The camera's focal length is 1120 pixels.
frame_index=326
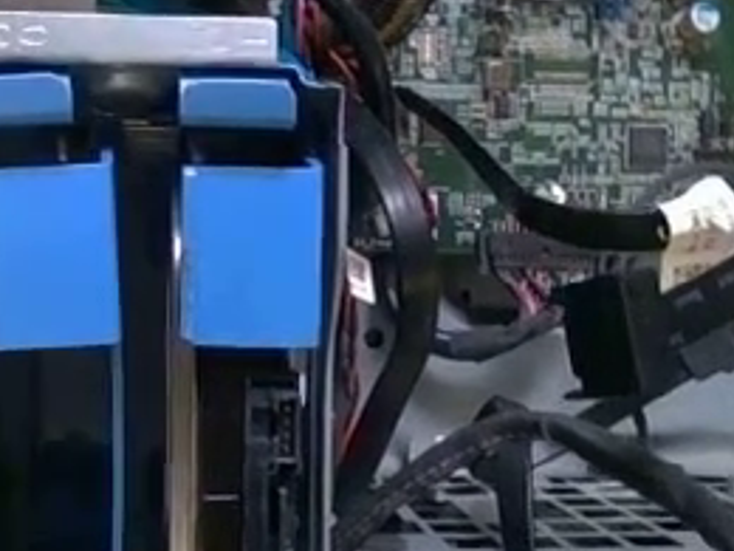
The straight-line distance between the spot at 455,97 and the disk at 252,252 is 15.7 cm.
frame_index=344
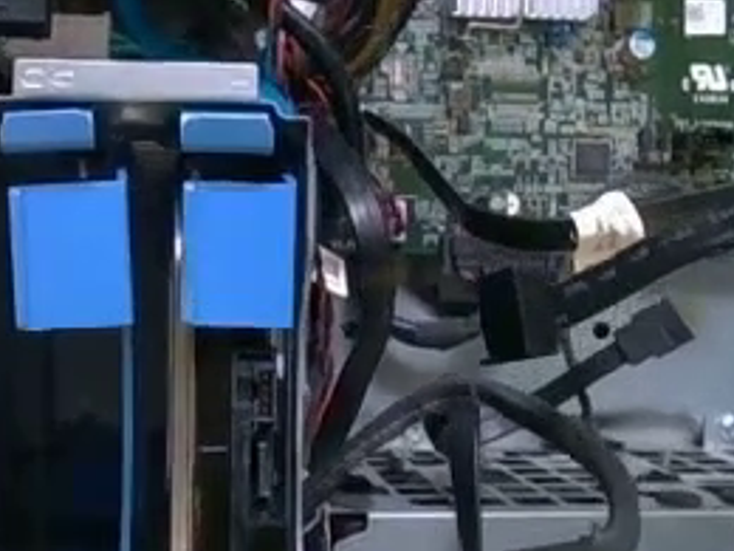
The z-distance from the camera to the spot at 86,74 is 19.5 cm.
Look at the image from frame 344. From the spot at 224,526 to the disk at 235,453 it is 1.4 cm.
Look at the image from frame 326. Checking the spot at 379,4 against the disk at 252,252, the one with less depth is the disk at 252,252.
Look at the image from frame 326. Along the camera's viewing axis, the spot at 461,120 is 30.8 cm out.
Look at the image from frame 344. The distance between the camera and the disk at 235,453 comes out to 20.6 cm.
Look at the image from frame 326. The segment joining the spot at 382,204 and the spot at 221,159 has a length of 4.6 cm.
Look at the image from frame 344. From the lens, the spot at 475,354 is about 36.1 cm away.
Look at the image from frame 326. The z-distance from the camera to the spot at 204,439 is 16.6 cm.
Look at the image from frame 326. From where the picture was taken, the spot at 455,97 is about 30.6 cm away.
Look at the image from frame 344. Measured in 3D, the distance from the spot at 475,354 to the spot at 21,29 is 19.4 cm.
